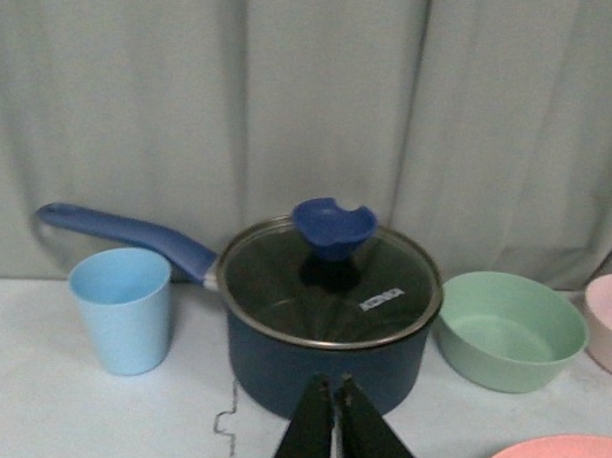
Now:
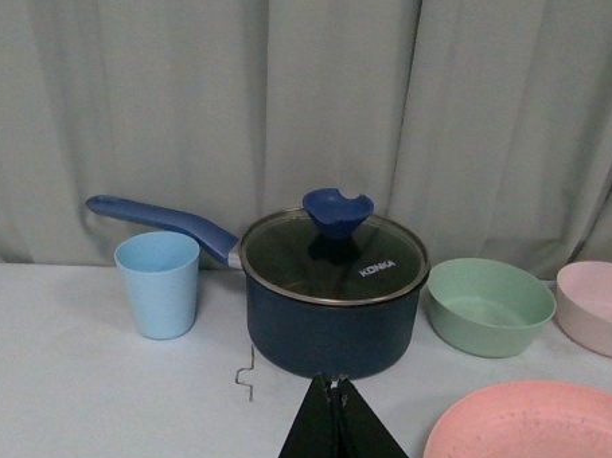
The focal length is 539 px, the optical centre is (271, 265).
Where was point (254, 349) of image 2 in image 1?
[237, 386]
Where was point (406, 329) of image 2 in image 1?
[414, 365]
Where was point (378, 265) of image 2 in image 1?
[383, 295]
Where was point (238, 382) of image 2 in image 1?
[218, 430]
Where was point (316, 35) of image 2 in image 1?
[308, 12]
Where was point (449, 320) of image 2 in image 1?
[464, 349]
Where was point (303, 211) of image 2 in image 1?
[293, 225]
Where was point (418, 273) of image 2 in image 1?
[430, 302]
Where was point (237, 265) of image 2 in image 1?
[215, 289]
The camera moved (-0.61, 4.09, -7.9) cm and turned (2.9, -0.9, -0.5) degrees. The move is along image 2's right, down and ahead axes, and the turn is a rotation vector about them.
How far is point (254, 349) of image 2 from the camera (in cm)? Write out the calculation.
Same point in image 1: (237, 386)
Lens distortion: small
Corrected for the turn = (237, 386) rotated by (-2.9, 0.9, 0.5) degrees = (244, 415)
Shift in y = 415 - 349 = 66 px
Pixels from centre = 415 - 265 = 150 px
Depth = (focal length * move down - pixels from centre * move ahead) / shift = (539 * 4.09 - 150 * (-7.9)) / 66 = (2204.51 - (-1185)) / 66 = 3389.51 / 66 = 51.4 cm
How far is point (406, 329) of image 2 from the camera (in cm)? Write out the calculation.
Same point in image 1: (414, 365)
Lens distortion: small
Corrected for the turn = (414, 365) rotated by (-2.9, 0.9, 0.5) degrees = (424, 395)
Shift in y = 395 - 329 = 66 px
Pixels from centre = 395 - 265 = 130 px
Depth = (focal length * move down - pixels from centre * move ahead) / shift = (539 * 4.09 - 130 * (-7.9)) / 66 = (2204.51 - (-1027)) / 66 = 3231.51 / 66 = 49.0 cm
